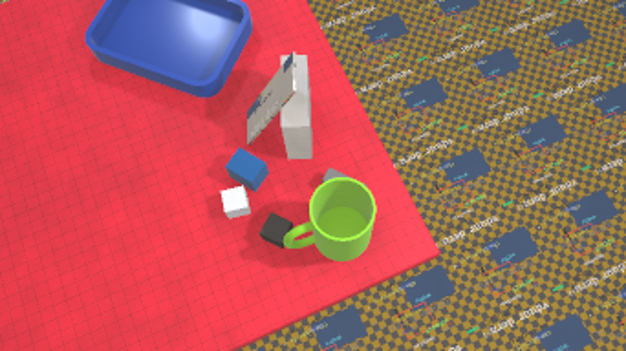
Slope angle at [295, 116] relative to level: 1 deg
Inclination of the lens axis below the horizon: 69 deg
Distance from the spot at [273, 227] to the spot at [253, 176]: 3 in
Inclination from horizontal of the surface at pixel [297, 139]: 90 deg
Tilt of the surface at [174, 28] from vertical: 90 deg
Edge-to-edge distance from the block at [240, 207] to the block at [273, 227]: 1 in
